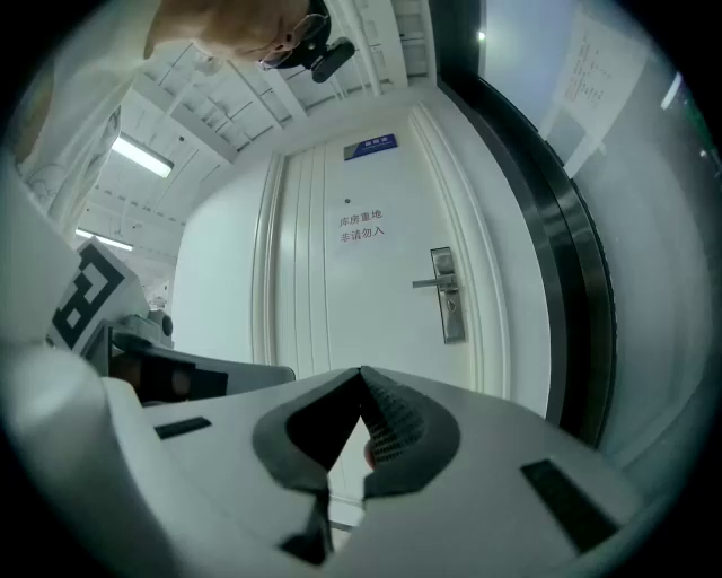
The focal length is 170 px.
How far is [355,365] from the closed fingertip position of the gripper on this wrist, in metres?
0.545

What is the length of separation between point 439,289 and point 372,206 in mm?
430

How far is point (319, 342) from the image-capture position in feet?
2.149

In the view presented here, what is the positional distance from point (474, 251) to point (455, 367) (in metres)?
0.391

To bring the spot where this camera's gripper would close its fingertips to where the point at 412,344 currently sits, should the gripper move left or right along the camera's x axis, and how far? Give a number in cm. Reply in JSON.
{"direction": "right", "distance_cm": 18.0}

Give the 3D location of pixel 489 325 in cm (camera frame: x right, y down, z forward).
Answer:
(39.4, 12.0, 45.0)

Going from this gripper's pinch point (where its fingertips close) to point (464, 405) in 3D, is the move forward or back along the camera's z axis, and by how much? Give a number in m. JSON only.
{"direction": "back", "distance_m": 0.048}

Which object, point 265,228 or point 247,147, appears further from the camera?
point 247,147

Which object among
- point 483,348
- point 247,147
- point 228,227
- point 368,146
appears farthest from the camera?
point 247,147

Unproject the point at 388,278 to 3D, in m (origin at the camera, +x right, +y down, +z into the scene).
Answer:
(0.098, -0.032, 0.613)

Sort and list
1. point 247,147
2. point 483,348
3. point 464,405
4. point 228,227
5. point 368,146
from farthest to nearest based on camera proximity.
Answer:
1. point 247,147
2. point 228,227
3. point 368,146
4. point 483,348
5. point 464,405

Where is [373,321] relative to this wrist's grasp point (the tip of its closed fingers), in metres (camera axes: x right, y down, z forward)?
(0.051, 0.070, 0.498)

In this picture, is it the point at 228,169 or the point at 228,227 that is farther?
the point at 228,169

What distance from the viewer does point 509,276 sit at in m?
0.459

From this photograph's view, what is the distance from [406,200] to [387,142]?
0.384 metres

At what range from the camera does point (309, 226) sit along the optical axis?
756mm

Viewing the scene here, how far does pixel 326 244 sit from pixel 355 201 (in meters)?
0.230

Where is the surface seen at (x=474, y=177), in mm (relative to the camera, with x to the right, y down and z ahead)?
(446, -433, 534)

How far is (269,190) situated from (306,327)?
80.4 cm

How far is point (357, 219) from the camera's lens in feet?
2.256

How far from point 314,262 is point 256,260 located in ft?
1.054

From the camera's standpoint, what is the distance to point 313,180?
0.802 m

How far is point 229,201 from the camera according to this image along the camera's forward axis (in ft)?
3.215

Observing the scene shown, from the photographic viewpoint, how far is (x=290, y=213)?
80.8 centimetres

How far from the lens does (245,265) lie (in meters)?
0.797

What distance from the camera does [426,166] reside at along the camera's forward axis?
0.631 meters
